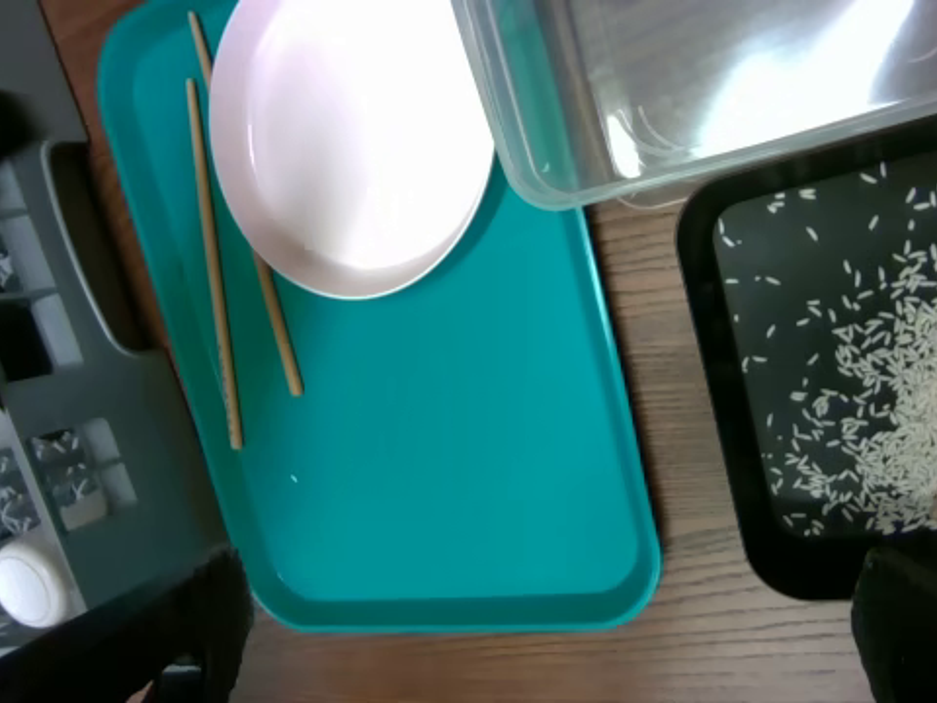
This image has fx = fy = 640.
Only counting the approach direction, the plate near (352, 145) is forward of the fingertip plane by 29.9 cm.
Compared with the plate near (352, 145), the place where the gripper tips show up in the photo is lower.
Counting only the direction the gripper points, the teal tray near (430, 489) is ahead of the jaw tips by 24.2 cm.
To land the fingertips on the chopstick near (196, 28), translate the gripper 21.6 cm to the left, 9.0 cm up and 35.3 cm forward.
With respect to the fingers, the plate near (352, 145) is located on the left.
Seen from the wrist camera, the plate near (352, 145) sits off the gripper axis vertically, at 2.8 cm up.
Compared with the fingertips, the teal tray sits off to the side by 7.4 cm to the left.
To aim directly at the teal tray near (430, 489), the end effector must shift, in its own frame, down.
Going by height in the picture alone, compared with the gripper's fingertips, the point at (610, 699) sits lower.
